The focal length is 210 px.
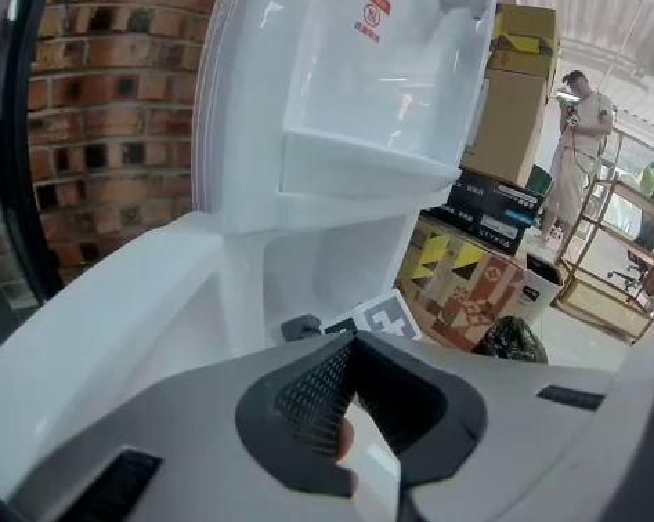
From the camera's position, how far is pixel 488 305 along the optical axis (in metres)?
0.367

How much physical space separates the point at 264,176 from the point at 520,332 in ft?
2.174

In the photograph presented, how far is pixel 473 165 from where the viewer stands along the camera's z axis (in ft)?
1.081

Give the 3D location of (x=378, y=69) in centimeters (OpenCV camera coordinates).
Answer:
(4.0, -16.6, 13.1)

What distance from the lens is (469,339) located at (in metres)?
0.418

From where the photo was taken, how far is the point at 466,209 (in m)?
0.384

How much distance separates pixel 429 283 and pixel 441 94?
0.395 metres

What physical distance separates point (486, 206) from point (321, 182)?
1.351 feet

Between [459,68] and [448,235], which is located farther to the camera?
[448,235]

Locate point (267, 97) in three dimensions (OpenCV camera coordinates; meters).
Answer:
(-0.031, -0.075, 0.079)

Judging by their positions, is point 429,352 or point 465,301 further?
point 465,301

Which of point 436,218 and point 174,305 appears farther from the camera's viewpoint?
point 436,218

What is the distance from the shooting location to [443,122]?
0.205 meters

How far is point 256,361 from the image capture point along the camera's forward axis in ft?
0.268

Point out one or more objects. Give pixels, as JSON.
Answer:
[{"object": "person", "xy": [588, 126]}]

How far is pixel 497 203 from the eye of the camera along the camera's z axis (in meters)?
0.330

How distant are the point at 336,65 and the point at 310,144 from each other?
0.276 ft

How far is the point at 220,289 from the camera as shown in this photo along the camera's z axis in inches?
4.93
